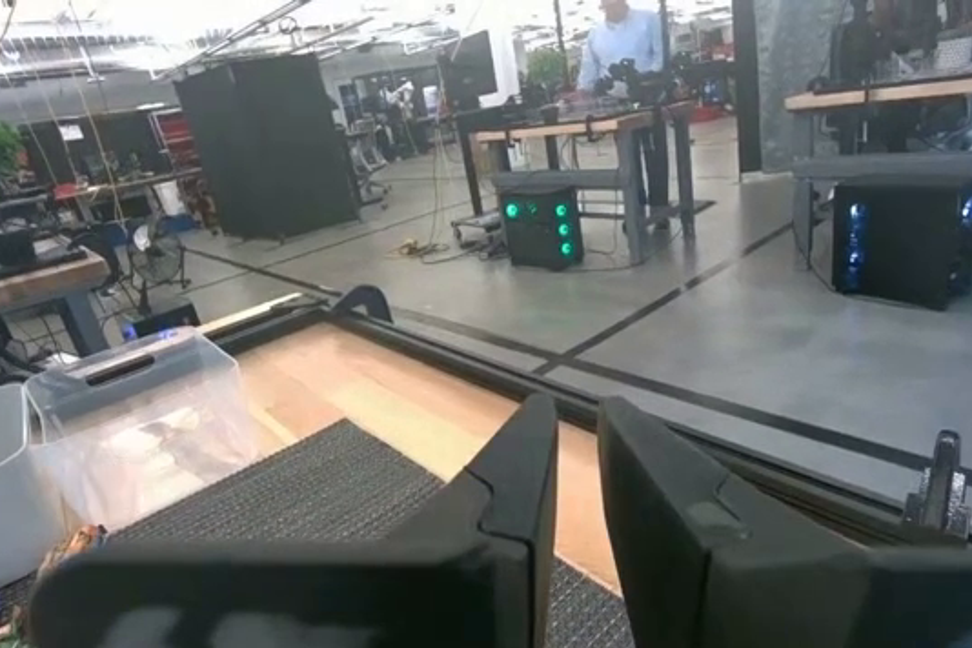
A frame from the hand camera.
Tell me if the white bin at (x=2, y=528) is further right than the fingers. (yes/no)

No.

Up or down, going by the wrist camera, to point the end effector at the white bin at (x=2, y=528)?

Down.

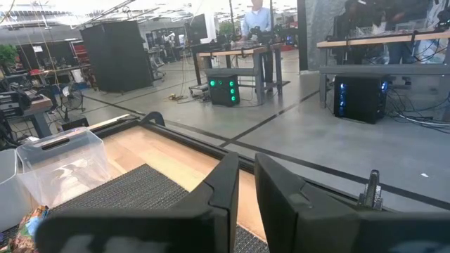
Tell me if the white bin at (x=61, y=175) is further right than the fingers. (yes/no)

No.

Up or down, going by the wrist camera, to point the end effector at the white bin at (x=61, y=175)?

Down.

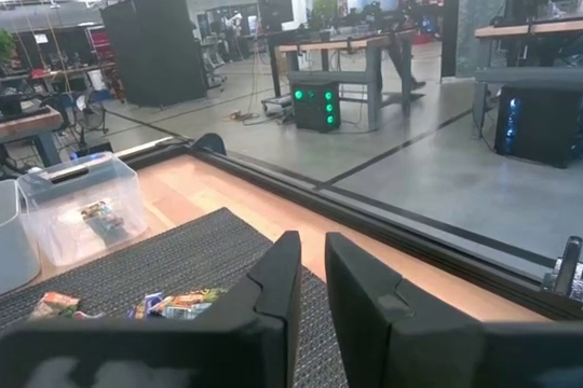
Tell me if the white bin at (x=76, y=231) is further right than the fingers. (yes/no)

No.

